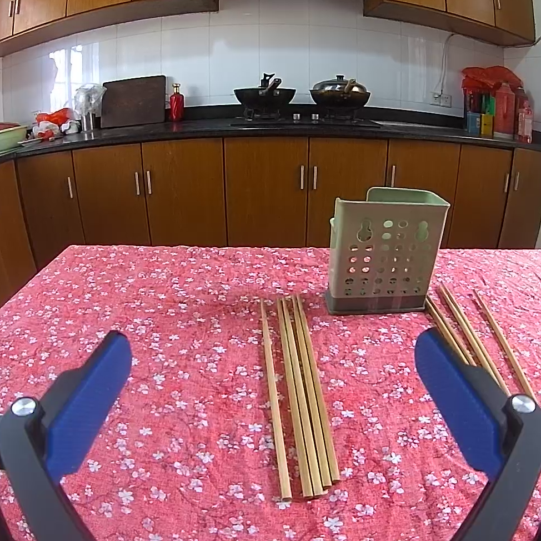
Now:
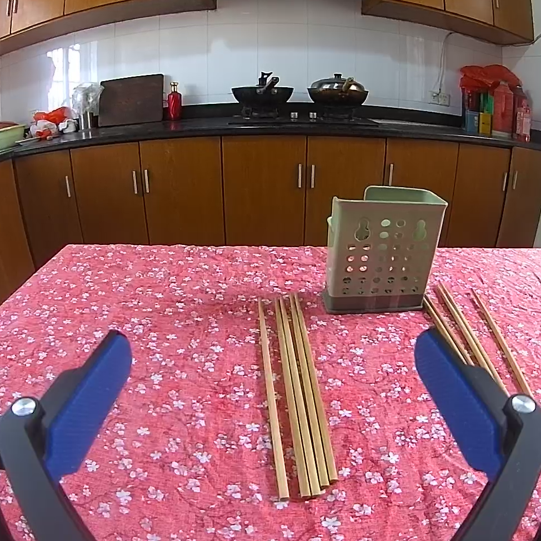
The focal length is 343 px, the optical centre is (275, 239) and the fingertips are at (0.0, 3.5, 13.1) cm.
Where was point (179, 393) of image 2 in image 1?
[182, 393]
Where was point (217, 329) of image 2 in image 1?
[219, 329]
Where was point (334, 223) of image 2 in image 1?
[337, 224]
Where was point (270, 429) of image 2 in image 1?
[272, 430]
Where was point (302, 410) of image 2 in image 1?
[304, 410]
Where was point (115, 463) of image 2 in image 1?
[117, 463]
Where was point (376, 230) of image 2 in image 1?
[379, 231]
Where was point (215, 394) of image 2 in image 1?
[217, 394]
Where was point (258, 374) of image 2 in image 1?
[260, 374]
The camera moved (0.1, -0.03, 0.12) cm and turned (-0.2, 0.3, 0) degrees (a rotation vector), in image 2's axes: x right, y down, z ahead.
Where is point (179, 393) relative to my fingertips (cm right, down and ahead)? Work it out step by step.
Match in image 1: (182, 393)
Lens distortion: too large to triangulate
Estimated depth ≈ 28.3 cm
Right of the camera ≈ -8.8 cm
Down from the camera ≈ 14.2 cm
Offset = (right, down, depth) - fingertips = (-8.8, 14.2, 28.3) - (0.0, 3.5, 13.1) = (-8.8, 10.7, 15.2) cm
Would the fingertips close on that exact spot? no
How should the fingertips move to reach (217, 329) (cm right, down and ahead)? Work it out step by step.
Match in image 1: (219, 329)
Lens distortion: small
With the camera's turn undone = (219, 329) rotated by (0.2, -0.3, 0) degrees = (217, 328)
Disparity in y = 328 - 329 = -1 px, too small to triangulate
Estimated depth ≈ 37.8 cm
Right of the camera ≈ -6.6 cm
Down from the camera ≈ 10.2 cm
Offset = (right, down, depth) - fingertips = (-6.6, 10.2, 37.8) - (0.0, 3.5, 13.1) = (-6.6, 6.7, 24.7) cm
Would the fingertips close on that exact spot? no
